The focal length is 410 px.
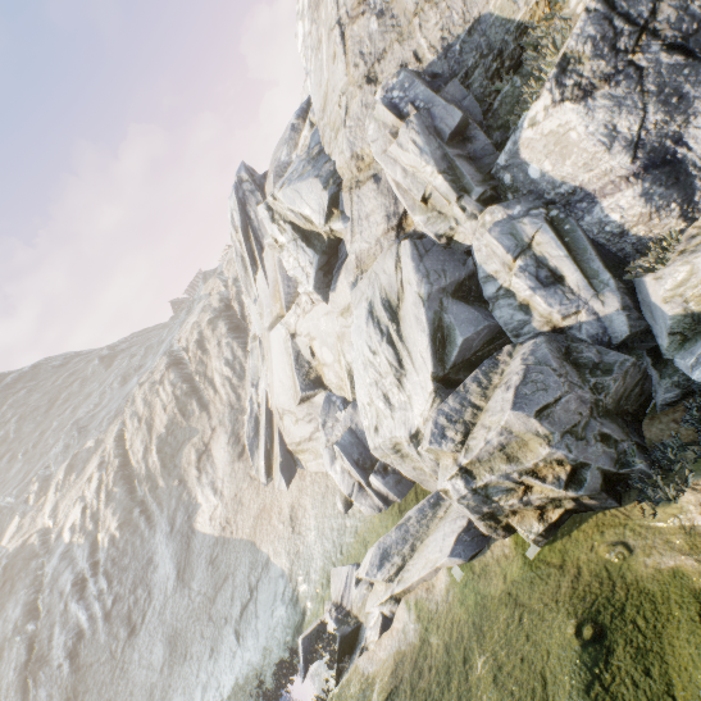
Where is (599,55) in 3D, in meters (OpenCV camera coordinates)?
(4.32, -5.11, 7.40)

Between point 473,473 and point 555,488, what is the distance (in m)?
1.40

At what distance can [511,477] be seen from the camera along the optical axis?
7.01m

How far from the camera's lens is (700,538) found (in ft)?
17.1

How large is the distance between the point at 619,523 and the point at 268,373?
18289mm

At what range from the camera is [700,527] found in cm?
532

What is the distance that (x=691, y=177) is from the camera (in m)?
6.74

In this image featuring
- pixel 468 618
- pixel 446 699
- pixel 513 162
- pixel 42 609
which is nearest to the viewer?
pixel 446 699

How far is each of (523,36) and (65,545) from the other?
43158 mm

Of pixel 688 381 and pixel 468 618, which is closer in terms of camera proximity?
pixel 688 381

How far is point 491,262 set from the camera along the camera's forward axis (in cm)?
911

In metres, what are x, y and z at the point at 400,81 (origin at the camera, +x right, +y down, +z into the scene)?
(1.17, -6.30, 9.92)

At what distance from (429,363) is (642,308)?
4.09m

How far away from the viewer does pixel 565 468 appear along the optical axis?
21.4 ft

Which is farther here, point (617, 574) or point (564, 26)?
point (564, 26)

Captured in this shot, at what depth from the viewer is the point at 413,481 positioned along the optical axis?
12840 millimetres

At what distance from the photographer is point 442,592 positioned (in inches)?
339

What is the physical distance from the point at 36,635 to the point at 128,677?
1332 cm

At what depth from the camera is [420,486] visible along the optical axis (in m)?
12.4

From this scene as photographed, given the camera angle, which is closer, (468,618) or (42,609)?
(468,618)

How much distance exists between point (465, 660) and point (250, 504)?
1721cm

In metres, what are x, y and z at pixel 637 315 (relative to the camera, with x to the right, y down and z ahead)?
(5.09, -0.60, 7.36)

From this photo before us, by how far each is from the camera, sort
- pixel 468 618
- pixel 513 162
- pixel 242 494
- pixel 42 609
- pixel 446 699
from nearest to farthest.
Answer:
pixel 446 699, pixel 468 618, pixel 513 162, pixel 242 494, pixel 42 609
